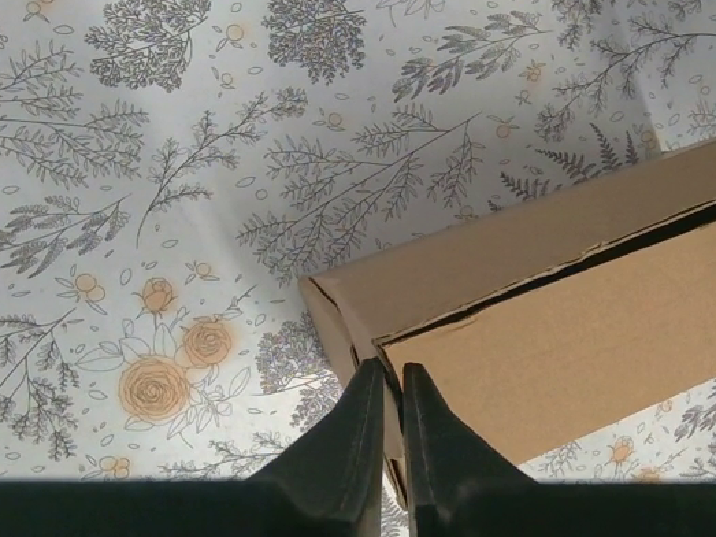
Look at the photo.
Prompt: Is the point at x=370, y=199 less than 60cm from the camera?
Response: yes

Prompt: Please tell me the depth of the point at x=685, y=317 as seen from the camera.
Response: 19.6cm

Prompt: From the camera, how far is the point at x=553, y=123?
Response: 38.0cm

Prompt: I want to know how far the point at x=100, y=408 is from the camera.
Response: 35.1cm

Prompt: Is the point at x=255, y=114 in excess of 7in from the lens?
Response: yes

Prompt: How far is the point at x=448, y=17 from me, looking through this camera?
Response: 36.3cm

